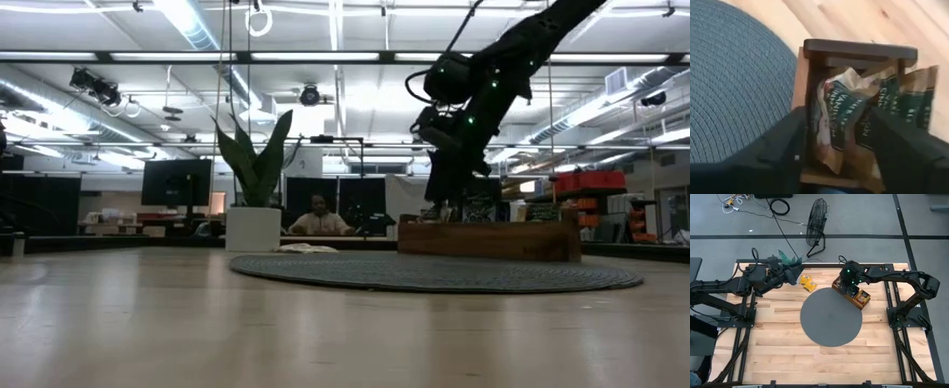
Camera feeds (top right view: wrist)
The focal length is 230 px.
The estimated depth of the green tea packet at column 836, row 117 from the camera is 13 cm.
